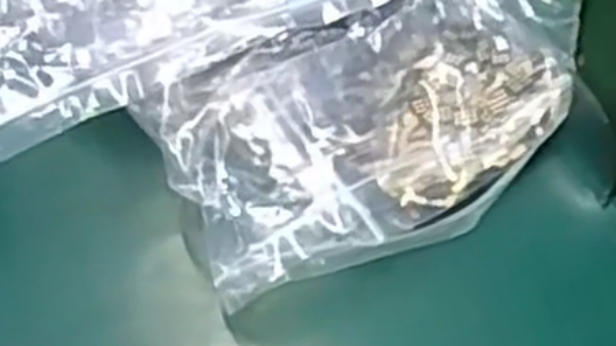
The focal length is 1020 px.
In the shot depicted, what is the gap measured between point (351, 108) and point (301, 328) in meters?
0.105

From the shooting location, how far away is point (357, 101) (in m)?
0.440

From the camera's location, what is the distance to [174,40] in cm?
43.4

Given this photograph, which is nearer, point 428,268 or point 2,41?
point 428,268

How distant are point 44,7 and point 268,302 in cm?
17.4

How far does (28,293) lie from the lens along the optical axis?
16.65 inches

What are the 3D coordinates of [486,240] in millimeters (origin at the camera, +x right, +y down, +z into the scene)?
(70, 26, 400)

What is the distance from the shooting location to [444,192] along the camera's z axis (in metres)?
0.417

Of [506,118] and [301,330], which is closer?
[301,330]

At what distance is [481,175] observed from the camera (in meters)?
0.419

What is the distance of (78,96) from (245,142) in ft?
0.237

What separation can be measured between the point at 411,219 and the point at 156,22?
0.138 meters

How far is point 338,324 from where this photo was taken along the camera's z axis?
379 mm

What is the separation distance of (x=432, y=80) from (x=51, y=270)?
182 millimetres

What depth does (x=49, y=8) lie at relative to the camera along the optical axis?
453 millimetres

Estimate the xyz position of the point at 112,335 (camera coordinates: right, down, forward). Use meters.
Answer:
(-0.074, 0.062, 0.395)

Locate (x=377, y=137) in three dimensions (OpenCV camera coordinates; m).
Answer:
(0.030, -0.015, 0.436)

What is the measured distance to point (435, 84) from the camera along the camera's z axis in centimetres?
44.8

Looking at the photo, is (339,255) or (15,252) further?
(15,252)

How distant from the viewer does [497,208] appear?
0.409 metres

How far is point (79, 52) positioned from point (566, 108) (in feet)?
0.684
